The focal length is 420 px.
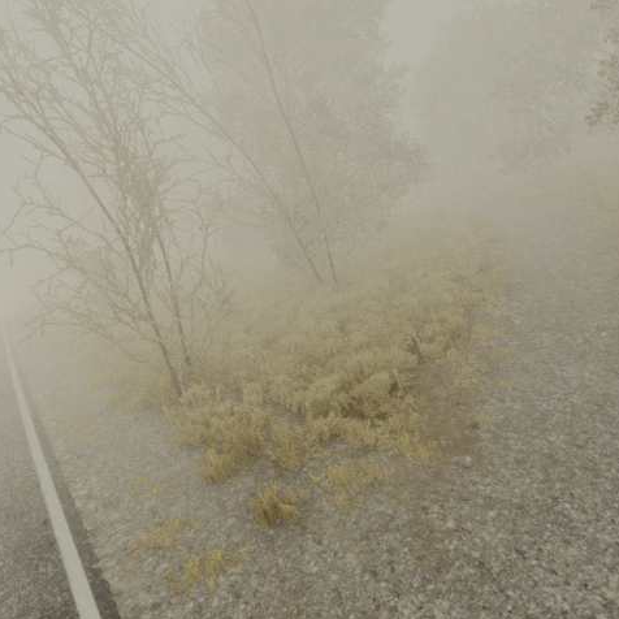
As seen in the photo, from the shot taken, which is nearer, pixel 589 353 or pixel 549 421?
pixel 549 421

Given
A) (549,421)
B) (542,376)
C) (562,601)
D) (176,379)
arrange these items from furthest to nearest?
(176,379)
(542,376)
(549,421)
(562,601)

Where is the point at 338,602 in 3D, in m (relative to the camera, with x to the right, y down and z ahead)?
(0.26, 2.77, 4.12)

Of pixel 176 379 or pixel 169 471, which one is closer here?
pixel 169 471

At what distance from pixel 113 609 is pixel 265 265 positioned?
1664cm

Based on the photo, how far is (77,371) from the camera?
40.3 ft

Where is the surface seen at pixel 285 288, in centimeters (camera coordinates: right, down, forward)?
(-91, -82, 1522)

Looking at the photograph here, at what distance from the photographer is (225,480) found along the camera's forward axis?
614 centimetres

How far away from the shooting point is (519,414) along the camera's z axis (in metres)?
6.41

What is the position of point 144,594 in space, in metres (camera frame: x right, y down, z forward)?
(-1.81, 3.10, 4.60)

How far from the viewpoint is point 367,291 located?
1208cm

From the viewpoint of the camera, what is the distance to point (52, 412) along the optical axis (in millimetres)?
9825

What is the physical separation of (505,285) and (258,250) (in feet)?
54.8

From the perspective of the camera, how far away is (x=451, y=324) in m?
9.35

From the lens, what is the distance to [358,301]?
41.8 ft

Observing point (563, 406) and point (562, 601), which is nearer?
point (562, 601)

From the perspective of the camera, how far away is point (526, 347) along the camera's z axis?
814cm

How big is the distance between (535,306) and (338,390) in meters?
5.17

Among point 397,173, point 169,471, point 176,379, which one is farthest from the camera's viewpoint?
point 397,173

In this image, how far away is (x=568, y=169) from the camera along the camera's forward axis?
24.4 m

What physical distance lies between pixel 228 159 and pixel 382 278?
5892 millimetres

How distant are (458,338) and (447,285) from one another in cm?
271
